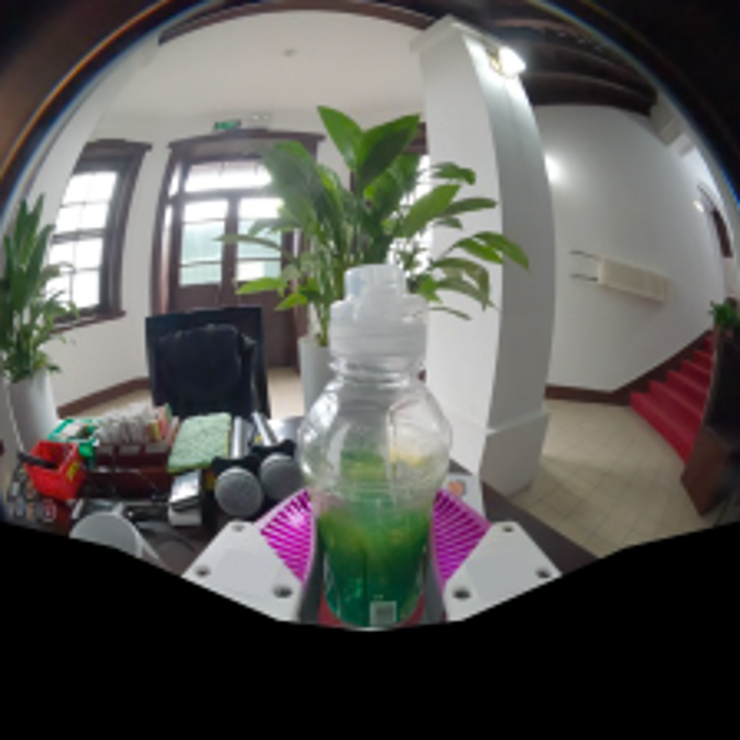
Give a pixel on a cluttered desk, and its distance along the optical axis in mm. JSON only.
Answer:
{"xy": [133, 447], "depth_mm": 282}

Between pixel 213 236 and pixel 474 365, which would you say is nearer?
pixel 474 365

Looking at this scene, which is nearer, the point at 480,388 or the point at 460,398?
the point at 480,388

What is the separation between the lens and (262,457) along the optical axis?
0.300 m

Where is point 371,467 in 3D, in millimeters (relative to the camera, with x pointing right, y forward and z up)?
(0, 81, -29)

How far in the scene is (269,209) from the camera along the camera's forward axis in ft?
9.947

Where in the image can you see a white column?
[507, 232]

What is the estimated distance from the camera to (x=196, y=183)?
252.5 centimetres

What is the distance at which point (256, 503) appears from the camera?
24.9cm

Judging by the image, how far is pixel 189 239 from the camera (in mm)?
2742

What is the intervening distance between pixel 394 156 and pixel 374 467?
1.231 ft

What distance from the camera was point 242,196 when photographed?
2.839 m

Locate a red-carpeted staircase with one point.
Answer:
(672, 398)

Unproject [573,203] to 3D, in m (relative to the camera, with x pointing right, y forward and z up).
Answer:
(2.166, 2.101, 1.777)

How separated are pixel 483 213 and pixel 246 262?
9.885 feet

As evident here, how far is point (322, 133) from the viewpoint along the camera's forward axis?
2.558 m

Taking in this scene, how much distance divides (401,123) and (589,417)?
2774 mm

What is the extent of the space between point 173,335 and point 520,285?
1.194 meters

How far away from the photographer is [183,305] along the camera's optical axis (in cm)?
292.6
